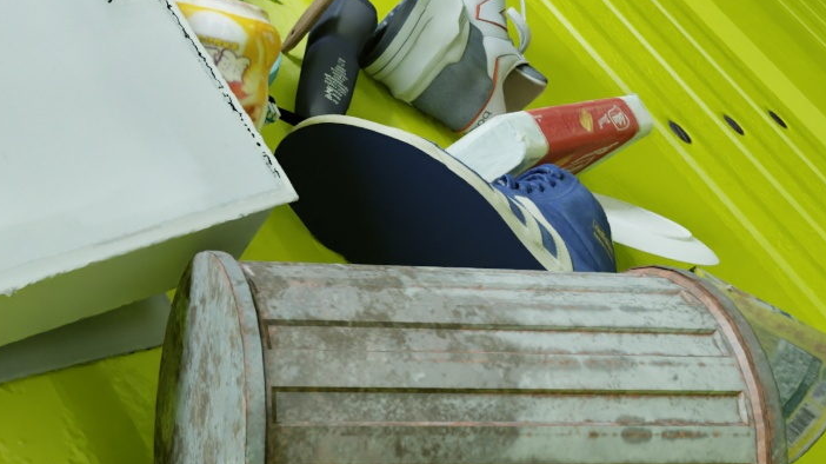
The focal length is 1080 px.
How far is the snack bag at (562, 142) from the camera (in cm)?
75.6
